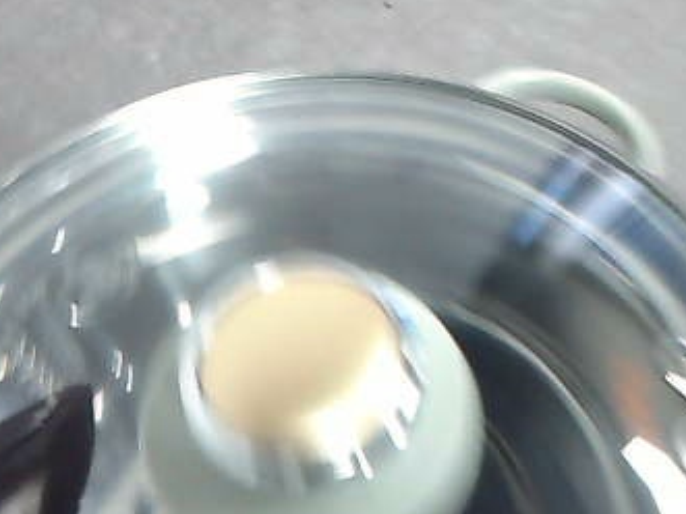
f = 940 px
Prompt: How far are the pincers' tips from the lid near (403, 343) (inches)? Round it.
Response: 2 in

